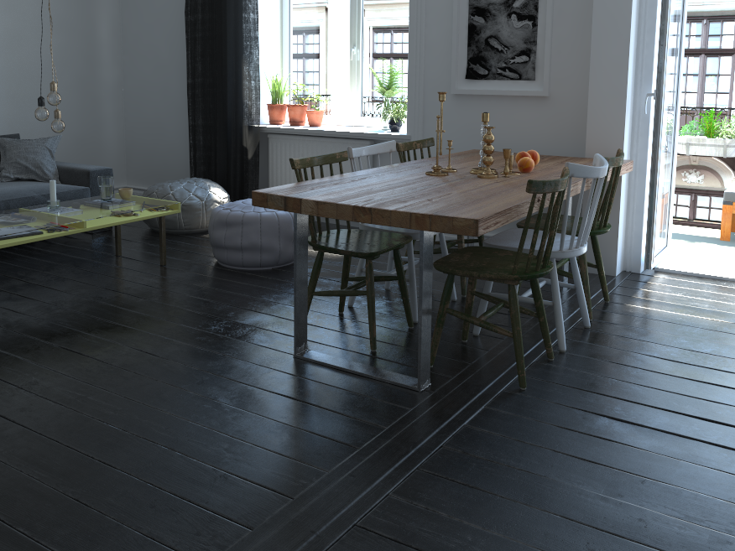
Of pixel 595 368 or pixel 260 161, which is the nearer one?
pixel 595 368

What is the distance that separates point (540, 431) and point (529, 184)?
0.86 meters

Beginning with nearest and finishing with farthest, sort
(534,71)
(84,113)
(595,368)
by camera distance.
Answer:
1. (595,368)
2. (534,71)
3. (84,113)

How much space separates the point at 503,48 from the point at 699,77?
839cm

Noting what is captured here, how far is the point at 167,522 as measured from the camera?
2.09 m

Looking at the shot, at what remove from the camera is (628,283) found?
4.41m

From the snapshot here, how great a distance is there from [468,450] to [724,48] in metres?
11.2

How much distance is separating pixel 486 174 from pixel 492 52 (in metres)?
1.66

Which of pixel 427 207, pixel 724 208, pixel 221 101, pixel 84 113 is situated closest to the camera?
pixel 427 207

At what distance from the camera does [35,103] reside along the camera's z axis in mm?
6104

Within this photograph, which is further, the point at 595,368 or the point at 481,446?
the point at 595,368

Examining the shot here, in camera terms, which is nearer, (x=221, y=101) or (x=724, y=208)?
(x=724, y=208)

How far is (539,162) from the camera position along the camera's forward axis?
13.8ft

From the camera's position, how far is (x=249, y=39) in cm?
568

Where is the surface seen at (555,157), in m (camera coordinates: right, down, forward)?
(1.15, -0.72, 4.48)

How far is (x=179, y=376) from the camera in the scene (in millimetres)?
3013

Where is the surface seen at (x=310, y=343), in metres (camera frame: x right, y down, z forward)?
(-0.26, 0.30, 3.39)

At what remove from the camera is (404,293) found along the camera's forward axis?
3542 millimetres

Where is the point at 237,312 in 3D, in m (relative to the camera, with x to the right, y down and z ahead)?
(-0.66, 0.18, 3.79)

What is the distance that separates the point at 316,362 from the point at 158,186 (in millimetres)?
2919

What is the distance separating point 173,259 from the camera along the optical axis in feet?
15.7

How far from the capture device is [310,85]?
20.5 ft

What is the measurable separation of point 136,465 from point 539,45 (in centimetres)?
358
